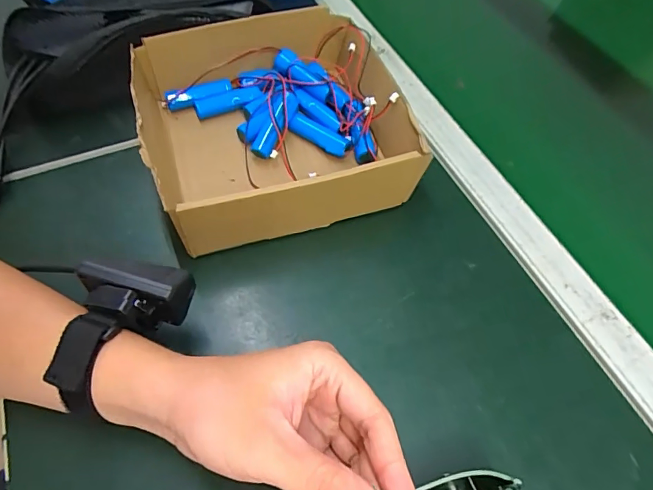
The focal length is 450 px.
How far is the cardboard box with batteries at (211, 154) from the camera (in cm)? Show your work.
Opposite edges: (143, 161), (406, 100)
Physical size ~ 24.4 cm
Size in pixels = sqrt((406 - 143)**2 + (161 - 100)**2) = 270 px
Depth = focal length * physical size / size in pixels = 450 * 24.4 / 270 = 40.7 cm
